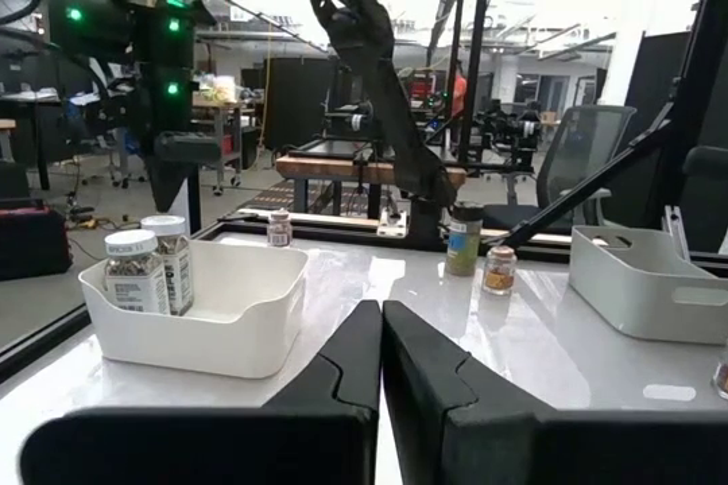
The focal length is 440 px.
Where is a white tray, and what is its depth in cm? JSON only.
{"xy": [654, 295], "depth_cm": 45.7}
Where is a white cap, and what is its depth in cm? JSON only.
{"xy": [130, 243], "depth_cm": 38.0}
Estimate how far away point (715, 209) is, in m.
2.722
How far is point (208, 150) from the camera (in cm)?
41.0
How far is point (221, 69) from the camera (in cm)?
429.0
